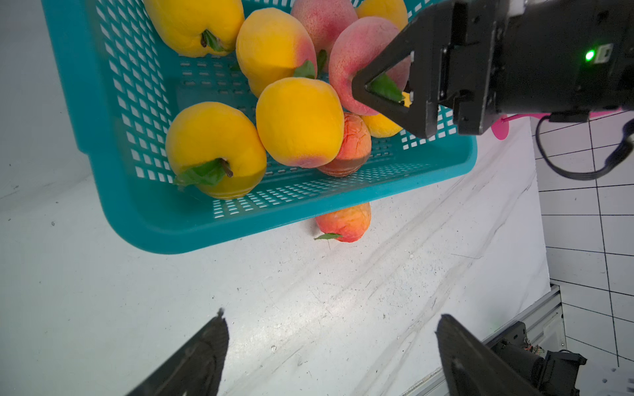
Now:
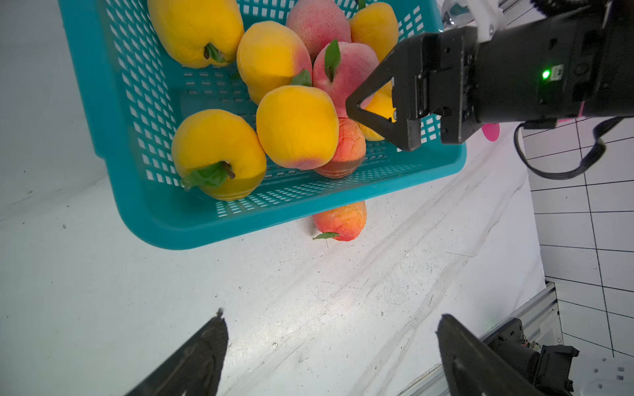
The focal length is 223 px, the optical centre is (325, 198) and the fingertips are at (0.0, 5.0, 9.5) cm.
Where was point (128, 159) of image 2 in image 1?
[115, 154]
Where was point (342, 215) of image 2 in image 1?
[346, 216]
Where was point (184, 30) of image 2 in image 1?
[179, 14]
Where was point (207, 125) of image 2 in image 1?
[204, 119]
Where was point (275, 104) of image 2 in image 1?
[276, 97]
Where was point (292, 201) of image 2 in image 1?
[294, 202]
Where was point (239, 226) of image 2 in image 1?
[237, 228]
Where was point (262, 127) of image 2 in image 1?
[262, 121]
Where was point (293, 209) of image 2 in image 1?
[295, 211]
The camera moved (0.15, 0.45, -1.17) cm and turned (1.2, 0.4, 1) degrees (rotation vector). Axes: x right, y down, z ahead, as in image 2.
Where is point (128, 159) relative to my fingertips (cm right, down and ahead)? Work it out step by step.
Match in image 1: (115, 154)
Lens distortion: small
With the camera's turn undone = (115, 154) rotated by (-1.2, -0.4, -1) degrees = (112, 162)
Parallax in x = 112 − 128 = -16 px
Pixels from centre = 112 − 325 = -213 px
Depth = (focal length × move right − pixels from centre × move ahead) / parallax = (223 × 0.15 − (-213) × (-1.17)) / (-16) = (33.45 − 249.21) / (-16) = -215.76 / (-16) = 13.5 cm
Right of the camera ≈ -12.0 cm
Down from the camera ≈ -2.2 cm
From the fingertips = (right, down, depth) − fingertips = (-12.0, -2.2, 13.5) − (0.0, 5.0, 9.5) = (-12.0, -7.2, 4.0) cm
If I closed now, would that point be between the fingertips? no
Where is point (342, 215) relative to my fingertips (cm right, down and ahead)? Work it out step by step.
Match in image 1: (346, 216)
Lens distortion: small
With the camera's turn undone = (346, 216) rotated by (-1.2, -0.4, -1) degrees = (345, 220)
Parallax in y = 220 − 215 = 5 px, too small to triangulate
Estimated depth ≈ 24.3 cm
Right of the camera = (x − centre x) × depth / focal length = (342 − 325) × 24.3 / 223 = 1.9 cm
Down from the camera = (y − centre y) × depth / focal length = (215 − 198) × 24.3 / 223 = 1.9 cm
From the fingertips = (right, down, depth) − fingertips = (1.9, 1.9, 24.3) − (0.0, 5.0, 9.5) = (1.9, -3.1, 14.8) cm
If I closed now, would that point be between the fingertips? no
